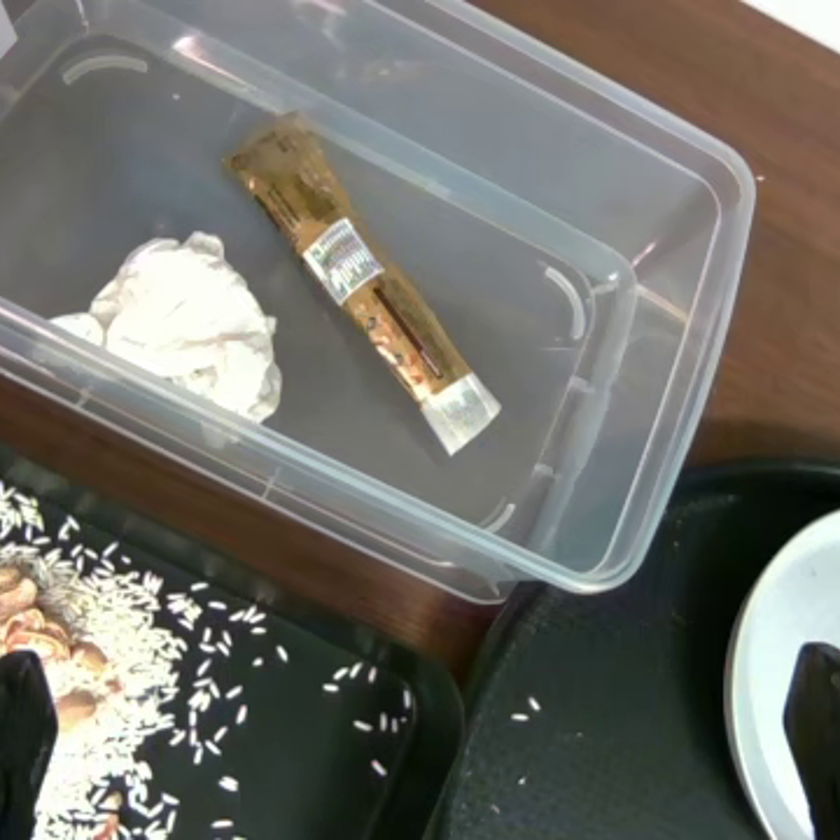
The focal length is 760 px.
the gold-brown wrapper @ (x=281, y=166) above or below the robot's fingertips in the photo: Above.
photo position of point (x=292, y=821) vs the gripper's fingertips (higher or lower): Lower.
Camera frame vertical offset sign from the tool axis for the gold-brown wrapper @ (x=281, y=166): Up.
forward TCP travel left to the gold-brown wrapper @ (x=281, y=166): 28.4 centimetres.
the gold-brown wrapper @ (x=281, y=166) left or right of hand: Left.
